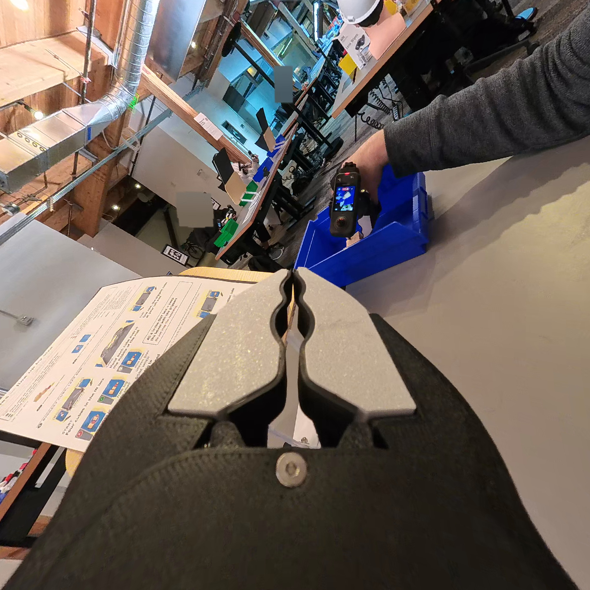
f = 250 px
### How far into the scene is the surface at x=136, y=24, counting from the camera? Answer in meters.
2.889 m

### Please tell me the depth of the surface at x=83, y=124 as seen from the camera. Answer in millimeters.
3019 mm

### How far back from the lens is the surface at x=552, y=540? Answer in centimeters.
20.5 cm

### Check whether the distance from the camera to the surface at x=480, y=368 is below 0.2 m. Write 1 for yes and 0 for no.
0

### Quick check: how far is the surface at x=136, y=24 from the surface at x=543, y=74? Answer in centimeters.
436.8 cm

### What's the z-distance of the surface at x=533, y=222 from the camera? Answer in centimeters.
34.2 cm

